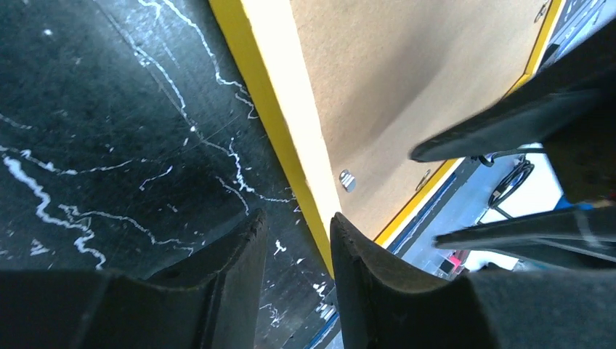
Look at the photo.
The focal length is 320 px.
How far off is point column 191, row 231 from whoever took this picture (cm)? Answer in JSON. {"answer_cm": 13.9}
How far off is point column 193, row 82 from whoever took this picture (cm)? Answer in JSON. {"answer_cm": 10.5}
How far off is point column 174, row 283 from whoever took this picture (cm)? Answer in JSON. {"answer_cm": 6.6}
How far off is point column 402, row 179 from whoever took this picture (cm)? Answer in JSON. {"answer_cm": 25.9}
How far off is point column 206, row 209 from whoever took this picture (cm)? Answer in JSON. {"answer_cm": 13.8}
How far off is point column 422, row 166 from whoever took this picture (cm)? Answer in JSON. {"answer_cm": 27.6}
